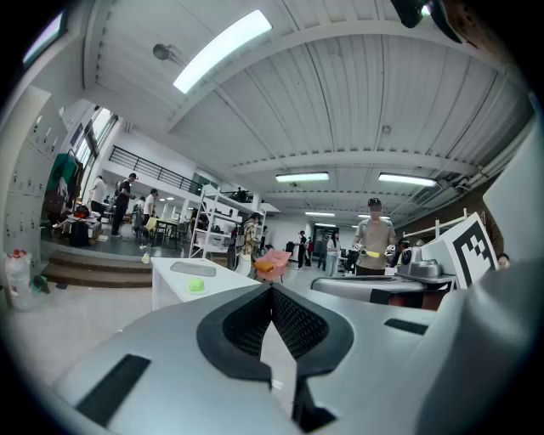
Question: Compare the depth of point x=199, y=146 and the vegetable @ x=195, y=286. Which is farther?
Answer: Farther: point x=199, y=146

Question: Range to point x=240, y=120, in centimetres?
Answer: That's 174.7 cm.

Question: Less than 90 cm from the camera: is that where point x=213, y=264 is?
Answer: No.

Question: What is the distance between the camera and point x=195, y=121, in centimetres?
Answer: About 176.0 cm.

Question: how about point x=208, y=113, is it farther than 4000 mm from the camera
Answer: No.

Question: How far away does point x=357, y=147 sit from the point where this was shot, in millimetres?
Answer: It's roughly 1834 mm from the lens.

